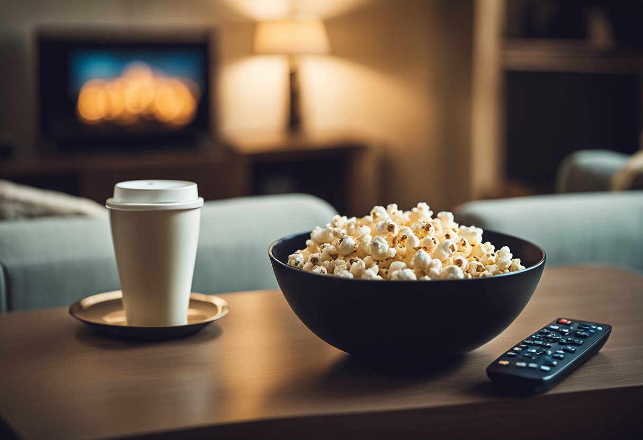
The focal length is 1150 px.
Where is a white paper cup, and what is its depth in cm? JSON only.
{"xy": [155, 248], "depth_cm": 105.3}
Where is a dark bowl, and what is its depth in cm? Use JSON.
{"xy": [407, 305], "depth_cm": 93.5}
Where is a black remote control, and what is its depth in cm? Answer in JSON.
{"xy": [547, 355], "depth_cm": 98.2}
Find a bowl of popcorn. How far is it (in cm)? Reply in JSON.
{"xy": [405, 282], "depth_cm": 92.5}
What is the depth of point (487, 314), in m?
0.96
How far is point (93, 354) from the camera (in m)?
1.03
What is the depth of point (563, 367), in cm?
95.6
